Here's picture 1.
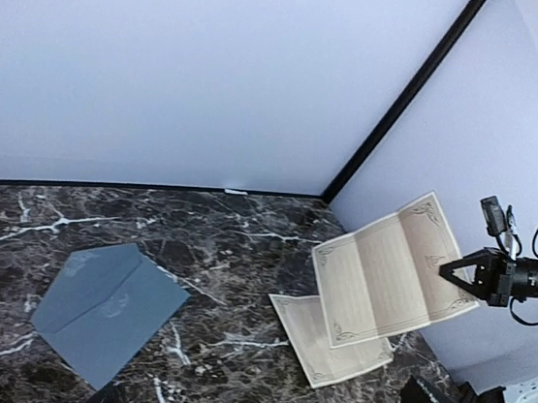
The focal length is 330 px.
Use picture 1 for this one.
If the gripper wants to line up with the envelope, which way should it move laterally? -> left
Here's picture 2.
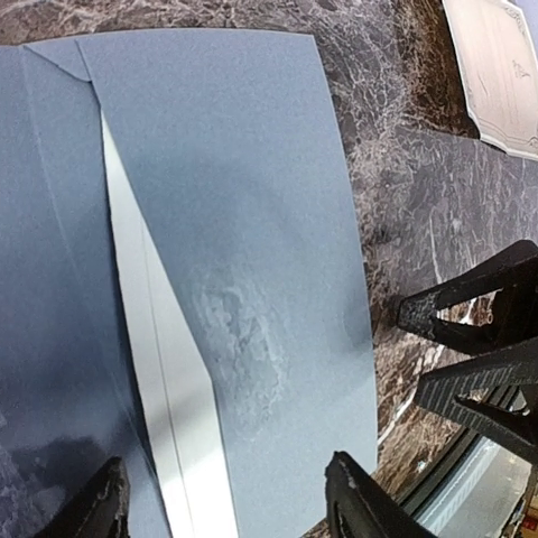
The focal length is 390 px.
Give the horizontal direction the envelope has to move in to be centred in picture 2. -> right
